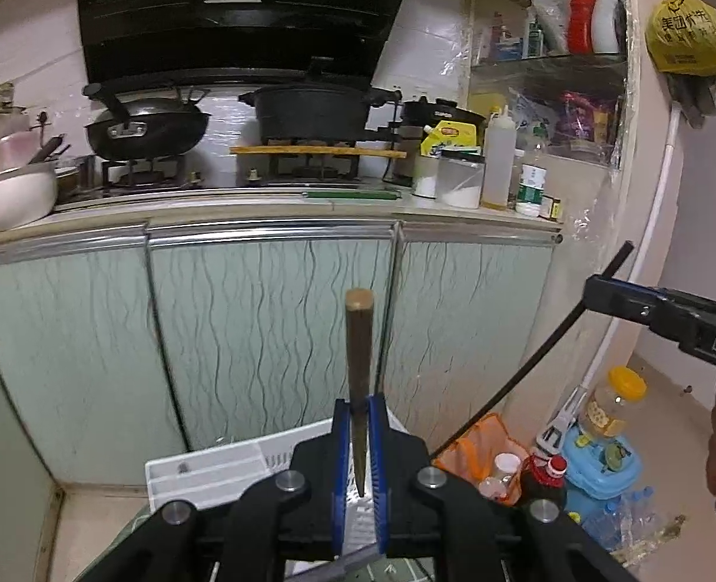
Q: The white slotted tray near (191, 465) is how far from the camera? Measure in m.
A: 0.254 meters
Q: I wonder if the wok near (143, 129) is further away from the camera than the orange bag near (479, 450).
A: No
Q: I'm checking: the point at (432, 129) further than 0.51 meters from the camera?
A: Yes
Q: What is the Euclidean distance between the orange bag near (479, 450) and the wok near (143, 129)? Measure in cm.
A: 106.3 centimeters
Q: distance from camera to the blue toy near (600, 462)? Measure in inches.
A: 28.2 inches
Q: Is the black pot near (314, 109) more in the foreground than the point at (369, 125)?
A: Yes
